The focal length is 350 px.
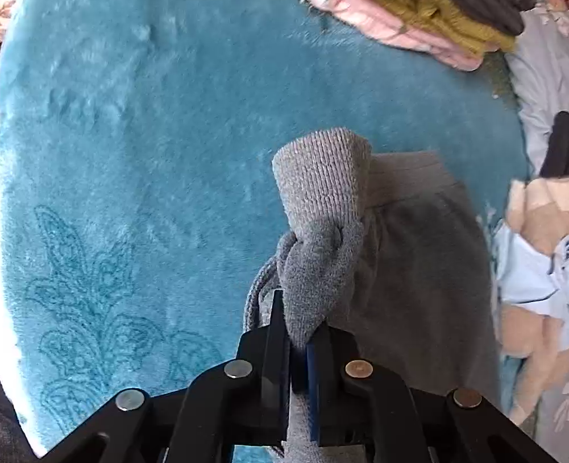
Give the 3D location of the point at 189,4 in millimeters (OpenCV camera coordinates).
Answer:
(-67, -155, 198)

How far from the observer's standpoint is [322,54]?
0.261 meters

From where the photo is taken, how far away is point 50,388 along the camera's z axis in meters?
0.148

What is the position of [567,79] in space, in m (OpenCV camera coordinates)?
(0.661, -0.340, 0.557)

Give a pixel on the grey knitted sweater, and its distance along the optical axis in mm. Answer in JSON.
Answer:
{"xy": [399, 261], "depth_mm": 257}

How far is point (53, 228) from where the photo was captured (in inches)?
6.15

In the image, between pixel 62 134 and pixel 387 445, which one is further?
pixel 62 134

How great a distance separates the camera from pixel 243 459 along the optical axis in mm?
197

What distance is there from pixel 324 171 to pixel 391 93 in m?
0.258

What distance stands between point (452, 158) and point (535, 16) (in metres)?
0.508

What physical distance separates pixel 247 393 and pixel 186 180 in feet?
0.478

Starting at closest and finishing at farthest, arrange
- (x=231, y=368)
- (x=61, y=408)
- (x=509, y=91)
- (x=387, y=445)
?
(x=387, y=445)
(x=231, y=368)
(x=61, y=408)
(x=509, y=91)

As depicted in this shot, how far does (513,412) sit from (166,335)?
21.34 inches

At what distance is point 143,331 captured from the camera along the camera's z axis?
0.578 feet

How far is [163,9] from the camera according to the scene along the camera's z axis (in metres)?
0.188

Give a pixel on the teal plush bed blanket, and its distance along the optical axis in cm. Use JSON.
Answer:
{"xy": [173, 124], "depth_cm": 19.3}

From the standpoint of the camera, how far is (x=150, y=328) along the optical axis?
179mm

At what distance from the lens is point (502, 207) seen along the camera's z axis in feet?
1.421

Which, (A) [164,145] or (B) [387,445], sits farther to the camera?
(A) [164,145]
